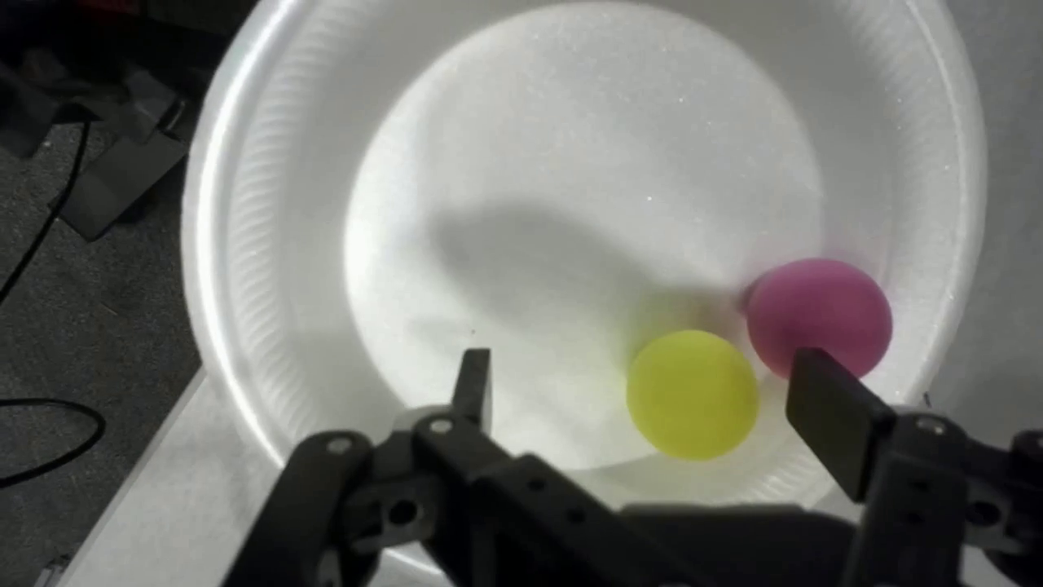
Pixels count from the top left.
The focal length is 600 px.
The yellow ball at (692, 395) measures 40mm across.
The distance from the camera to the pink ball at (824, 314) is 177mm.
